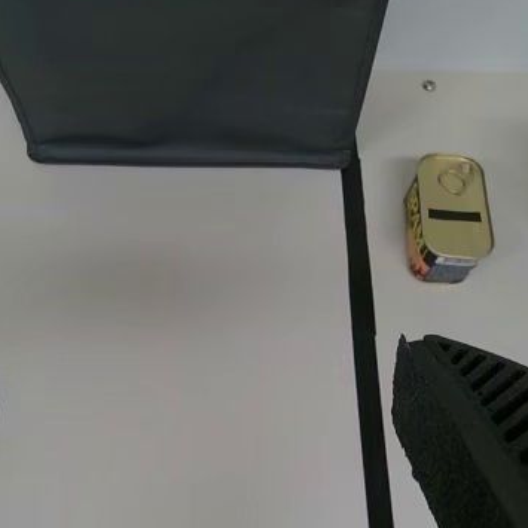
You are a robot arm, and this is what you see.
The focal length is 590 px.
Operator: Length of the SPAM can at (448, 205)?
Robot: Approx. 0.108m
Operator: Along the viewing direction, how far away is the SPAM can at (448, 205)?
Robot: Approx. 0.470m
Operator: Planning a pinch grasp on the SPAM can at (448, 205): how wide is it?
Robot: Approx. 0.064m
